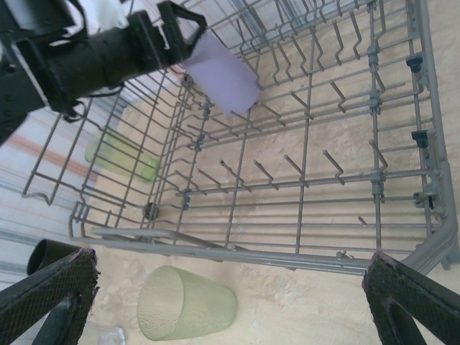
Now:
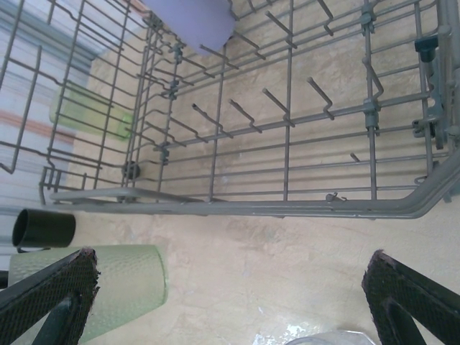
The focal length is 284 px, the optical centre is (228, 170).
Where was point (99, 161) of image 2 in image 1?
[124, 200]
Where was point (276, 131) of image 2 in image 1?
[291, 189]
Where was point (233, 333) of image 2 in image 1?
out of view
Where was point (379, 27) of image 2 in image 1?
[385, 110]
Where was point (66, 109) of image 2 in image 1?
[103, 151]
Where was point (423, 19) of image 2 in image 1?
[422, 106]
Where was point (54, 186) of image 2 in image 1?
[82, 220]
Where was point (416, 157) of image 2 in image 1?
[417, 226]
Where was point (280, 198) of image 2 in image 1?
[292, 251]
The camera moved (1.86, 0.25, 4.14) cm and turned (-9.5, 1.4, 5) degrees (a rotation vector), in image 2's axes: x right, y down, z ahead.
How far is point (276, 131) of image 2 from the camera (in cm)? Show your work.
Same point in image 1: (291, 189)
Lens distortion: small
Corrected for the turn = (291, 189) rotated by (9.5, -1.4, -5) degrees = (283, 137)
Parallax in x = 283 - 276 = 7 px, too small to triangulate
Depth by eye ≈ 37.3 cm
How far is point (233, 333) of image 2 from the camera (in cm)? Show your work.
Same point in image 1: out of view, so can't triangulate
Depth by eye ≈ 34.2 cm
